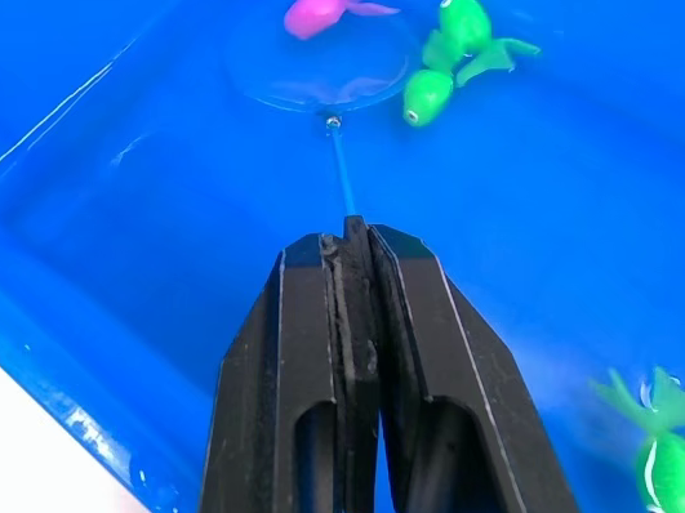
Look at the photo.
front-most of the point at 231,182, the point at 354,309	The point at 354,309
nearer the camera, the point at 407,297 or the point at 168,76	The point at 407,297
the point at 370,342 depth estimate	6.8 cm
farther one between the point at 409,319 and the point at 155,237	The point at 155,237
direct distance the point at 354,309–the point at 407,297	0.8 cm
distance between the point at 409,319 and the point at 168,76	16.2 cm
